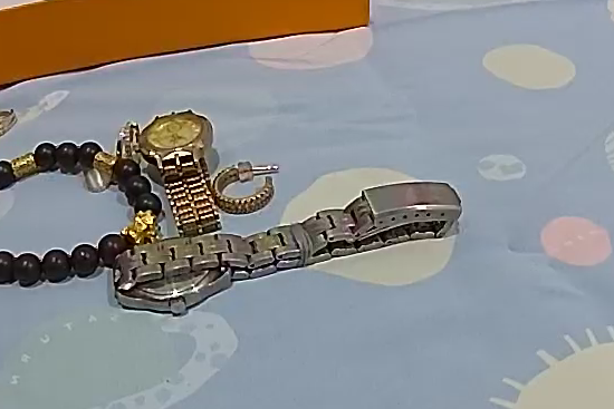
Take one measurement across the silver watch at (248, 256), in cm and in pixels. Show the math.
True span ≈ 9.2 cm
Endpoints: (113, 290), (460, 205)
Span in pixels = √((460 - 113)² + (290 - 205)²) = 357 px
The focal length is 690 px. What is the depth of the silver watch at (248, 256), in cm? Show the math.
Depth = focal length · true span / span in pixels = 690 · 9.2 / 357 = 17.8 cm
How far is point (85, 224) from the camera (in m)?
0.19
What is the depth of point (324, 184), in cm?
20.0
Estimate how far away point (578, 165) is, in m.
0.20
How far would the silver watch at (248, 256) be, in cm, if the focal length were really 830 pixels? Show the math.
Depth = focal length · true span / span in pixels = 830 · 9.2 / 357 = 21.4 cm
